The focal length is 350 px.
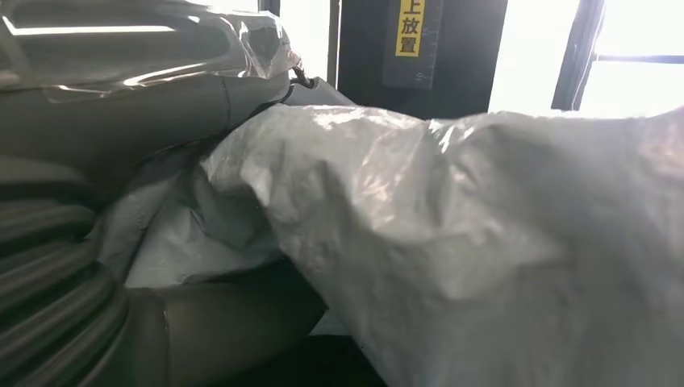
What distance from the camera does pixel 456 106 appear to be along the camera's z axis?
0.290m

